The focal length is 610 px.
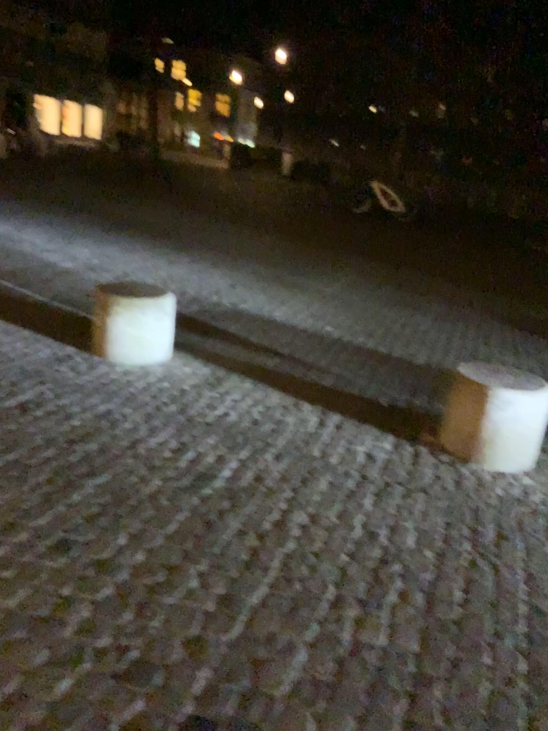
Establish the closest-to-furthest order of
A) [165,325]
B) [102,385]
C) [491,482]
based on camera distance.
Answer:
[491,482] → [102,385] → [165,325]

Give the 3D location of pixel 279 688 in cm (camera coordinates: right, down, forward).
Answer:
(2, 89, 165)

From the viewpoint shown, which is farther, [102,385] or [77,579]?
[102,385]

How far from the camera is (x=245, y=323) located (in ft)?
16.4

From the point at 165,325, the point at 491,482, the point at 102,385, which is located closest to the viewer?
the point at 491,482

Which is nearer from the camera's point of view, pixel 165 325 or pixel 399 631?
pixel 399 631

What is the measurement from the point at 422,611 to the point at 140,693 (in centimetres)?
95

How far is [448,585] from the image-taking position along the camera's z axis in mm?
2182

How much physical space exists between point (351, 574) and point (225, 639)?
566 millimetres

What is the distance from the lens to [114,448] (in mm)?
2791

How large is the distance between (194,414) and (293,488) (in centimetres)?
82

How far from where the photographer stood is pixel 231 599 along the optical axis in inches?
76.5

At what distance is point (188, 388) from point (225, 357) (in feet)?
2.11

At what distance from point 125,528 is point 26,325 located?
252cm

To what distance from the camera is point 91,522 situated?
2.23 m

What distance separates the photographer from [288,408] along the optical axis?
355 cm

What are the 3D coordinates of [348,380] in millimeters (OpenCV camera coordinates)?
(501, 148, 4090)

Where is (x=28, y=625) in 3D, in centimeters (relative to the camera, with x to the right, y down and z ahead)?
(-69, 76, 173)

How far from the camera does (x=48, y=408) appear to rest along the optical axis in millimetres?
3084

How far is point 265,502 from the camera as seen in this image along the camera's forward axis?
8.36 feet

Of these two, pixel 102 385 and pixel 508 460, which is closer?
pixel 508 460

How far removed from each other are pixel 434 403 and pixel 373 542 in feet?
5.38

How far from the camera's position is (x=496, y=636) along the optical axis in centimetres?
197
